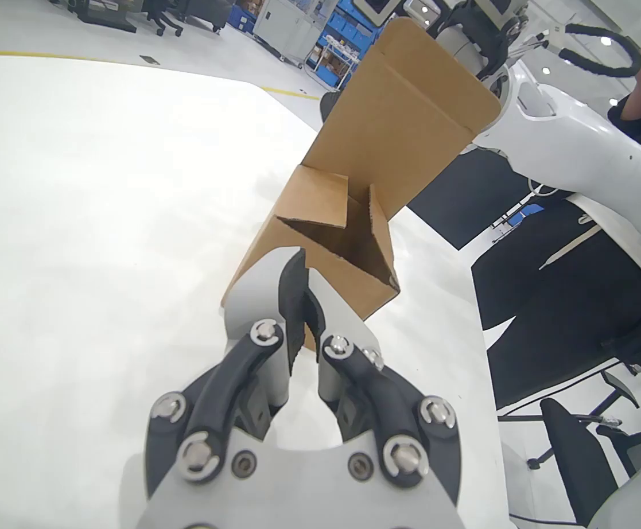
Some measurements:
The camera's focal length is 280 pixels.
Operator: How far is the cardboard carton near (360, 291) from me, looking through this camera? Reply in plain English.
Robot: The distance from the camera to the cardboard carton near (360, 291) is 159 millimeters.
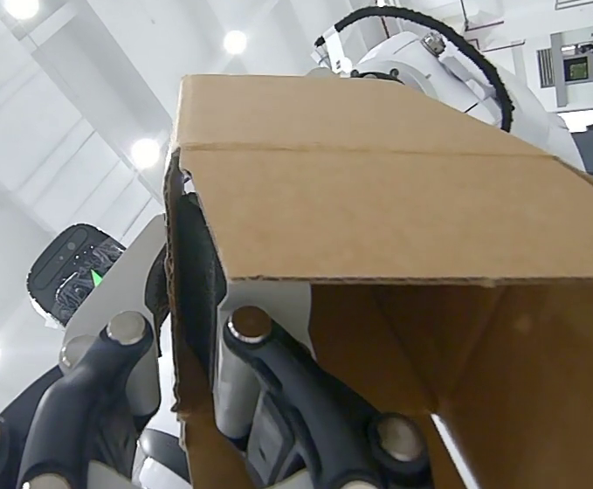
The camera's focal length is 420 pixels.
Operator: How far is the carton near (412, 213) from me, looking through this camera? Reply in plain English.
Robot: The distance from the camera to the carton near (412, 213) is 106 millimeters.
